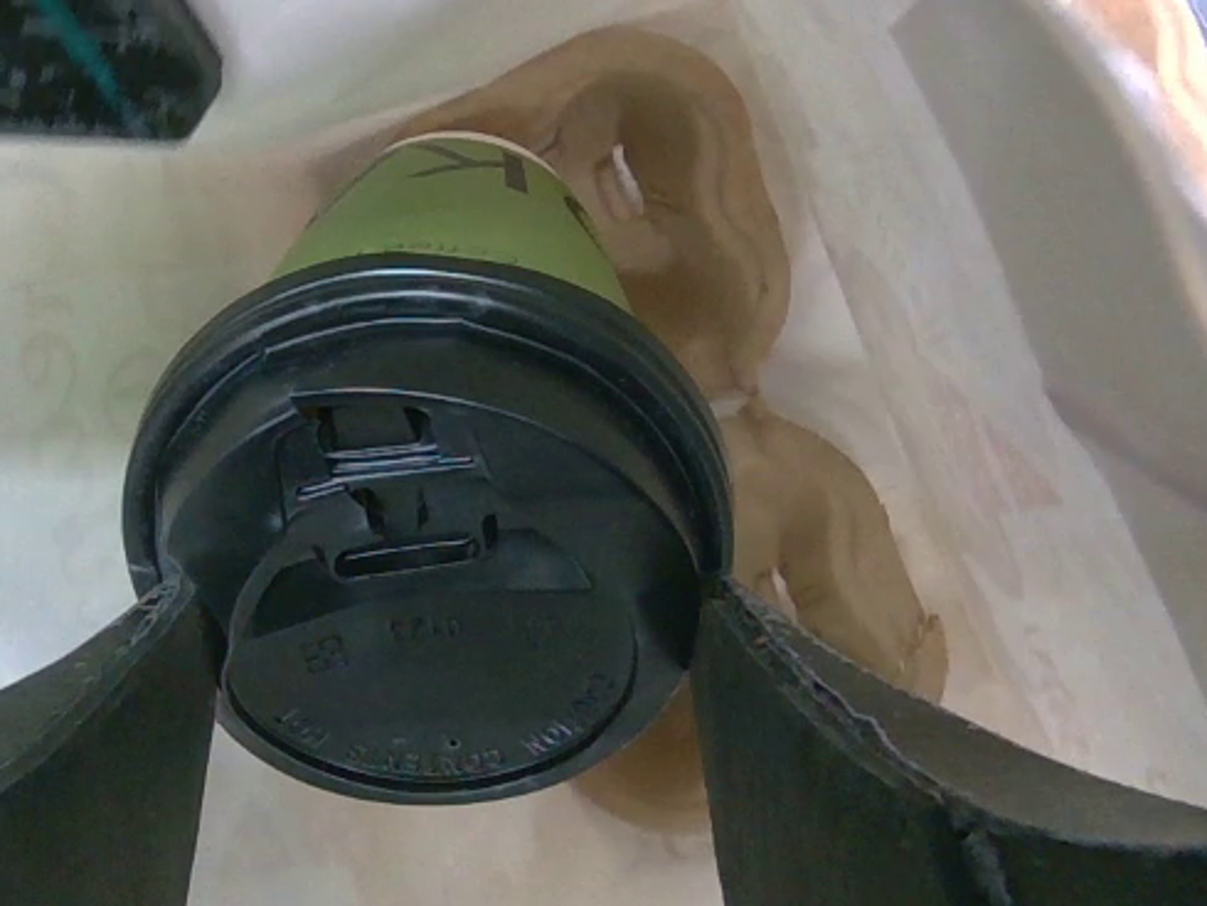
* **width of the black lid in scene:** 82 millimeters
